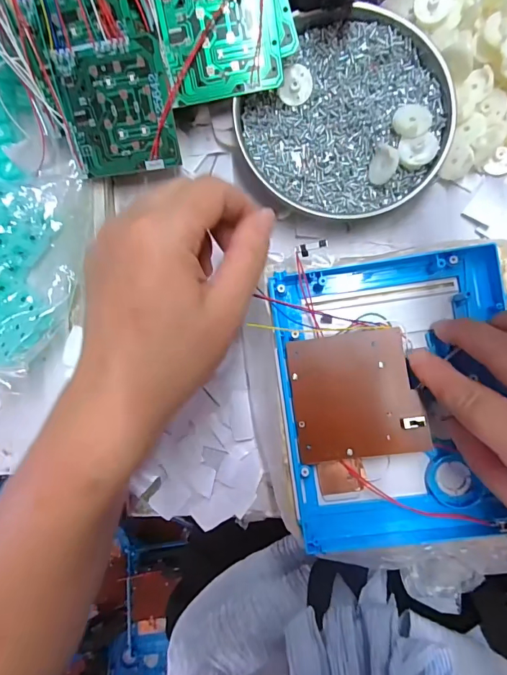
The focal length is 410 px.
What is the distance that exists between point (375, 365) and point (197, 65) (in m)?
0.210

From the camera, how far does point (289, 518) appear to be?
0.799 feet

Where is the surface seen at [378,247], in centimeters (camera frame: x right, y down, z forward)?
(8.5, -6.1, 27.7)

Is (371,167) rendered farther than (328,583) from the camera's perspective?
No

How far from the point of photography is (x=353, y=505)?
0.239m

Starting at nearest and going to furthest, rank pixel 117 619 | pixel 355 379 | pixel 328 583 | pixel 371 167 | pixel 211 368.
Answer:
pixel 211 368 < pixel 355 379 < pixel 371 167 < pixel 328 583 < pixel 117 619

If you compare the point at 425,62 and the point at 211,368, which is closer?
the point at 211,368

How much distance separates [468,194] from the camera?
0.272m

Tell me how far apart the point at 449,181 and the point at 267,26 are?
151 millimetres

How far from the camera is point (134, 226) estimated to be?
165mm

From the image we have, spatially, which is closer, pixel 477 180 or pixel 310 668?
pixel 310 668

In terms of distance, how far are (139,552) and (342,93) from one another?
678 millimetres

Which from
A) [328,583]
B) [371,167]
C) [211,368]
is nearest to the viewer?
[211,368]

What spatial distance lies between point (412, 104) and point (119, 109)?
18.8 centimetres

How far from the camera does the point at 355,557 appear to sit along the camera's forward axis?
0.796 feet

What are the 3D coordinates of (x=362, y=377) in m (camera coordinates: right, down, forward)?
(0.064, 0.024, 0.239)

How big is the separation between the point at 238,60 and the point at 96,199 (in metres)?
0.133

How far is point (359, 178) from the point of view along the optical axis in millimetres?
273

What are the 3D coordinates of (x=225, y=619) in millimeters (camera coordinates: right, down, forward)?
(-23, 230, 330)

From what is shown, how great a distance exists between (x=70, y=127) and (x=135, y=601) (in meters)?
0.668

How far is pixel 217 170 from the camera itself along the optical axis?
291 millimetres

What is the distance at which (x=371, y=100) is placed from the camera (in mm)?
269

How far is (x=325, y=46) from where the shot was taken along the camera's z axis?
267mm
